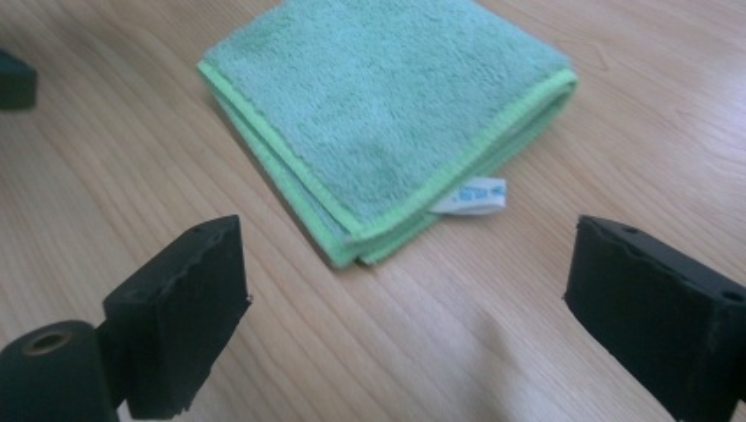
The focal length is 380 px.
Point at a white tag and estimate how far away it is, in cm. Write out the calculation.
Position in the image: (477, 197)
Edges: (468, 181), (468, 215)
Size in the image = 215 − 181 = 34 px
Actual size ≈ 1.5 cm
Distance from the camera = focal length × actual size ÷ size in the image = 380 × 1.5 ÷ 34 = 16.8 cm
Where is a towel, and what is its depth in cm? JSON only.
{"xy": [387, 95], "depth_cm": 16.2}
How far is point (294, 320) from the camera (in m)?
0.139
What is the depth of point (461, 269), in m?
0.146
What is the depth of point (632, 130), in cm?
17.6
